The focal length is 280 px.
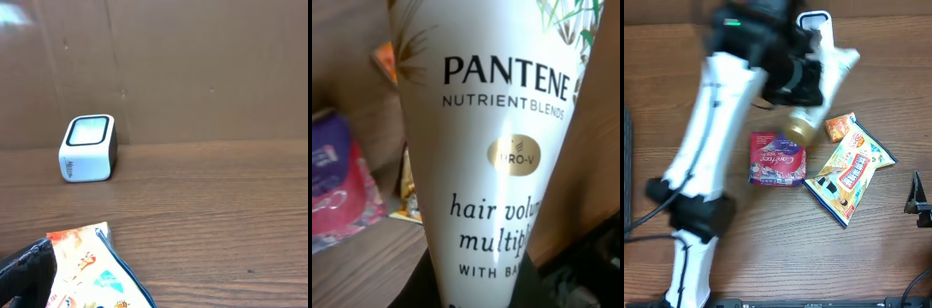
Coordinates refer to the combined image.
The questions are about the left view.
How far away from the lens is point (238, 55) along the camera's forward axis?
0.530 meters

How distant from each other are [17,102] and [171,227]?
1.572ft

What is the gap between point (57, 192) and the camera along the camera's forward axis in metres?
0.500

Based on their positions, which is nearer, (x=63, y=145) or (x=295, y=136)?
(x=63, y=145)

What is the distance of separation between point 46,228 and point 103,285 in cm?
18.6

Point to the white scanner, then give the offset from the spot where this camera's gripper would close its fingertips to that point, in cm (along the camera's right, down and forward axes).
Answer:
(88, 148), offset (-12.4, -4.4, 41.0)

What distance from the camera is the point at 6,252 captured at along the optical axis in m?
0.380

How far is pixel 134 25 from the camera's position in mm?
541

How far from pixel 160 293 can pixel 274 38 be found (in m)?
0.481

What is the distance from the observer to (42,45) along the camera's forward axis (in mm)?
589

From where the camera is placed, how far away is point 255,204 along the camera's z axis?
1.293 ft

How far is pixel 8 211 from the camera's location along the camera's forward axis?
470mm

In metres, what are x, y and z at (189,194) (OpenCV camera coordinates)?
(0.058, 0.064, 0.442)

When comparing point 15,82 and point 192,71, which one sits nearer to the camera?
point 192,71

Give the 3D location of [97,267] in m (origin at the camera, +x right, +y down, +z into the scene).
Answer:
(-0.055, 0.113, 0.286)

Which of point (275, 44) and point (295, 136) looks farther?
point (295, 136)

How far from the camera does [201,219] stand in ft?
1.260

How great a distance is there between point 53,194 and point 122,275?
10.74 inches
